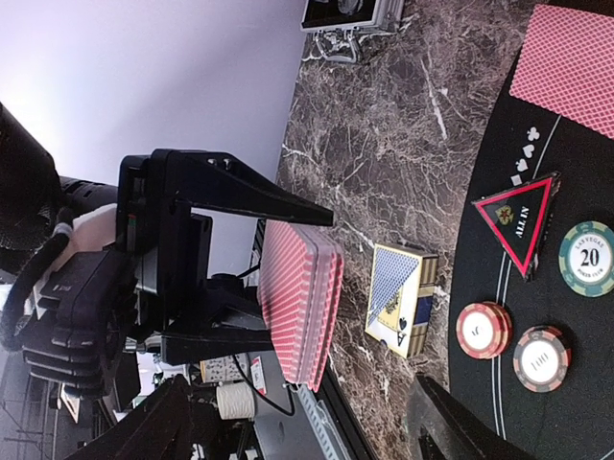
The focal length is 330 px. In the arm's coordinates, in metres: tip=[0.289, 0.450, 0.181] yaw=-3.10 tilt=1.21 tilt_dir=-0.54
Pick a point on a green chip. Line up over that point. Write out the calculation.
Green chip: at (578, 256)
Where the gripper would land: (540, 323)
Offset right in the image ≈ 0.029 m
Offset up in the image ≈ 0.041 m
Image right, in the arm's axes = (cos(yaw), sin(yaw)) = (cos(-3.10), sin(-3.10)) = (-0.999, -0.042)
Image up, in the arm's axes = (-sin(yaw), cos(yaw)) = (0.042, -0.999)
Move = offset right × image right + offset up × image up = 0.029 × (-0.999, -0.042) + 0.041 × (0.042, -0.999) = (-0.027, -0.042) m
Target = tip + move = (0.289, 0.450) + (-0.027, -0.042) = (0.262, 0.408) m
Distance to move = √((-0.027)² + (-0.042)²) = 0.050 m
Already lined up (within 0.02 m)? 0.050 ≥ 0.02, so no
